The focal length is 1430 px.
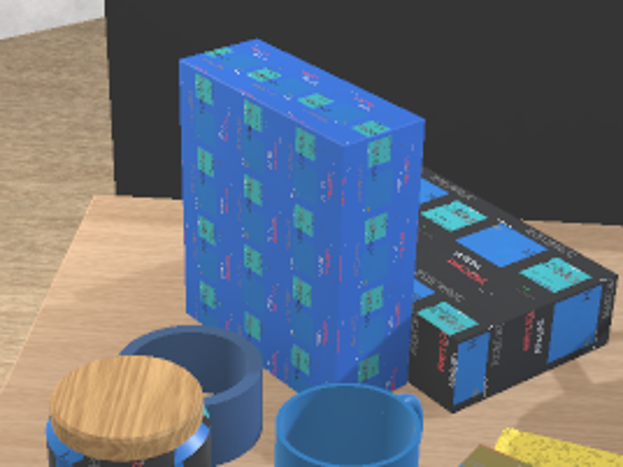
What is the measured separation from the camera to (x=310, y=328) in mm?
929

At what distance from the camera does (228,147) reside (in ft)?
3.089

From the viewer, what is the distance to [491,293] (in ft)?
3.186

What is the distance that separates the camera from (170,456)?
747 mm
